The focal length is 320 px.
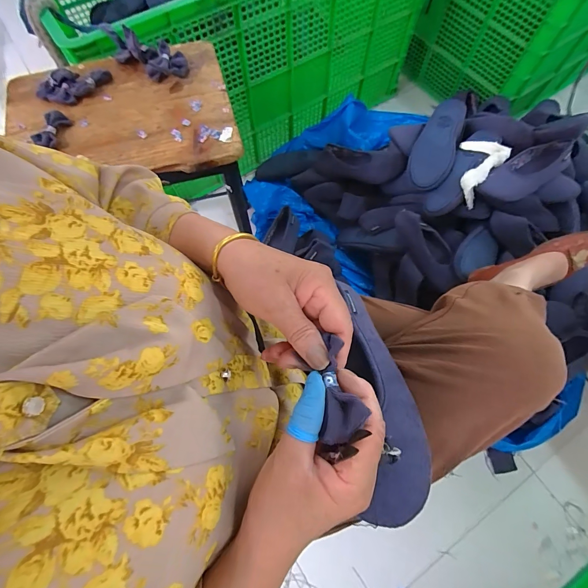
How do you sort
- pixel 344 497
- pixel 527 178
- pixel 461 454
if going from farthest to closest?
pixel 527 178, pixel 461 454, pixel 344 497

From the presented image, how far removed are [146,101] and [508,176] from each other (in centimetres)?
78.9

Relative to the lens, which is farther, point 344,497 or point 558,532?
point 558,532

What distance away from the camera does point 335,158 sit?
974 mm

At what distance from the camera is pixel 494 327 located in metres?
0.347

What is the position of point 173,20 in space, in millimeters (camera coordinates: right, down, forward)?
(-246, -559, 659)

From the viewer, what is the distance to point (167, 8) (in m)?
0.621

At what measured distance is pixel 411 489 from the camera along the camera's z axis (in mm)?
282

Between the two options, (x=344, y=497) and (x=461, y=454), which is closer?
(x=344, y=497)

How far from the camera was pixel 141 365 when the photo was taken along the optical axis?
0.189 metres

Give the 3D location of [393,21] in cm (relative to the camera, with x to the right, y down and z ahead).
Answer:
(31.1, -85.1, 100.8)

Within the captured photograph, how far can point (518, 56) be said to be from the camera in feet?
3.228

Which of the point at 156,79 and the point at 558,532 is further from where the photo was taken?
the point at 558,532

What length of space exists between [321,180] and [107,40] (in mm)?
601

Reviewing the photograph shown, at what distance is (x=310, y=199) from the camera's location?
1045 mm

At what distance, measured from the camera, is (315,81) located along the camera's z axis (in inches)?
39.49

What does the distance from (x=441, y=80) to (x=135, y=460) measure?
155.7 cm

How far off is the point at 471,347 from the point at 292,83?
95.6 cm

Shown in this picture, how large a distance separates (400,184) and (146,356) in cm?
87.3

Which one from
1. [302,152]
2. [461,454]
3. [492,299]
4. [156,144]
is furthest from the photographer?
[302,152]

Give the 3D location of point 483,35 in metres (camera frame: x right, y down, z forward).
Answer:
(0.608, -0.830, 1.036)

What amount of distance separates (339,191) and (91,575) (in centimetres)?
99.2

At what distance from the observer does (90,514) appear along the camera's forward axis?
167 mm
